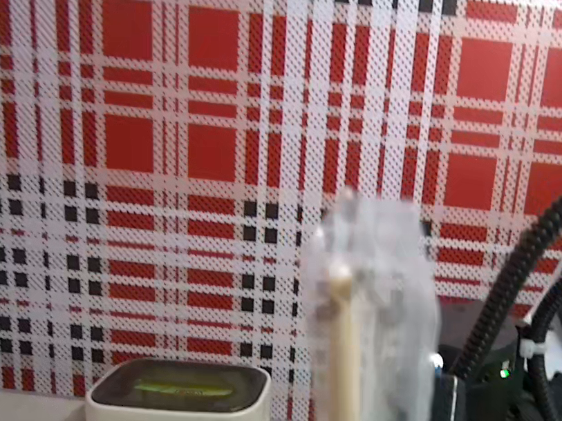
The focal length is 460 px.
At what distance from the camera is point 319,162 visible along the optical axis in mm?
662

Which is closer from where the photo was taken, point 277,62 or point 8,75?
point 277,62

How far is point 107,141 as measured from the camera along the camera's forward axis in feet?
2.405

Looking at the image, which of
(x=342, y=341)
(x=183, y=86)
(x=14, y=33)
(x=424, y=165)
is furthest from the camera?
(x=14, y=33)

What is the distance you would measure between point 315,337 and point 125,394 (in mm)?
583

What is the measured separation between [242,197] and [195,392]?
0.823 ft

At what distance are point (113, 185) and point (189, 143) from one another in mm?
125

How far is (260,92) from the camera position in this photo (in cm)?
66.9

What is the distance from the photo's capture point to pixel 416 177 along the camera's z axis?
629 millimetres

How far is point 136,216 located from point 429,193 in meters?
0.417

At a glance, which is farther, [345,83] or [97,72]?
[97,72]

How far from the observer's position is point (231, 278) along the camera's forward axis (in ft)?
2.356

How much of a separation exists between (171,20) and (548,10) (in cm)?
49.2

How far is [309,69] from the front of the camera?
64.8 cm

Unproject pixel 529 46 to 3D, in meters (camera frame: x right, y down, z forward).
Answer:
(0.325, -0.204, 0.568)

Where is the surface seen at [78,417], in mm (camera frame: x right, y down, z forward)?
(-247, 252, 668)

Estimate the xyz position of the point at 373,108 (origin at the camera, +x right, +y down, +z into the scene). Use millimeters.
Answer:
(128, -129, 632)

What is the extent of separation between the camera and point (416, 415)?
0.061 m

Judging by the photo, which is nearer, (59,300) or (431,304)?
(431,304)

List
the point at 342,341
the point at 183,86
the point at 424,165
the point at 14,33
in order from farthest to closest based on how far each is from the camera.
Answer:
the point at 14,33
the point at 183,86
the point at 424,165
the point at 342,341

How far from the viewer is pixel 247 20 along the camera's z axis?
66.1cm

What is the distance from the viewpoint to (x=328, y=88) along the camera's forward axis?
64.5 cm

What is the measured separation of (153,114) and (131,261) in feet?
0.654
